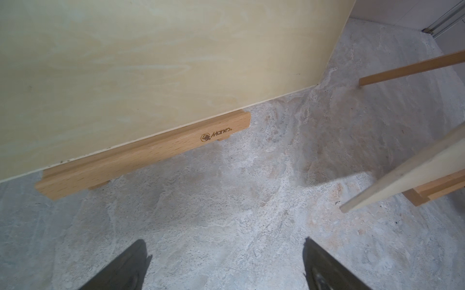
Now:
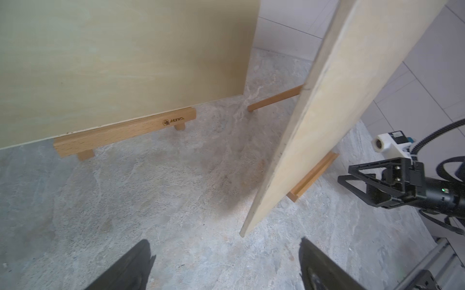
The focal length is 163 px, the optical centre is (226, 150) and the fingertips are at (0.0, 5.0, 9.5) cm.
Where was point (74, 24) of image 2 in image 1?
out of view
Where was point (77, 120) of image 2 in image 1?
[74, 143]
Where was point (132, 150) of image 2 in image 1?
[158, 172]
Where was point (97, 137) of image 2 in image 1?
[103, 169]
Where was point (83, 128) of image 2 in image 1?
[85, 154]
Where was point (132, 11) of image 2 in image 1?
out of view
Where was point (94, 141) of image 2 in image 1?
[100, 175]
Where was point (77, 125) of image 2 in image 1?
[75, 150]
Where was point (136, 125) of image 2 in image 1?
[161, 145]
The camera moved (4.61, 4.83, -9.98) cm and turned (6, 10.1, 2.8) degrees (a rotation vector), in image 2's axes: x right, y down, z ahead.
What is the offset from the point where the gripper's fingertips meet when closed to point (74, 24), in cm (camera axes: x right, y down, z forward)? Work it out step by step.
In image 1: out of view, so can't triangulate
Estimated depth ≈ 15.9 cm
Right of the camera ≈ -14.8 cm
Down from the camera ≈ -11.6 cm
From the fingertips = (right, down, depth) - fingertips = (-14.8, -11.6, 15.9) - (0.0, 5.0, 9.5) = (-14.8, -16.6, 6.4) cm
Between the fingers? no
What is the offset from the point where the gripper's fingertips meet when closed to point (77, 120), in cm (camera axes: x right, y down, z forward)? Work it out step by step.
In image 1: (74, 143)
Lens distortion: small
Without the rotation = (74, 143) rotated by (-6, -10.1, -2.8) degrees = (8, 170)
Disparity in x = 8 - 77 = -69 px
Pixels from centre = 8 - 226 = -218 px
Depth = (focal length · move right - pixels from centre · move ahead) / disparity = (163 · 4.61 - (-218) · (-9.98)) / (-69) = (751.43 - 2175.64) / (-69) = -1424.21 / (-69) = 20.6 cm
Right of the camera ≈ -18.9 cm
Down from the camera ≈ -3.6 cm
From the fingertips = (right, down, depth) - fingertips = (-18.9, -3.6, 20.6) - (0.0, 5.0, 9.5) = (-18.9, -8.6, 11.1) cm
Between the fingers? no
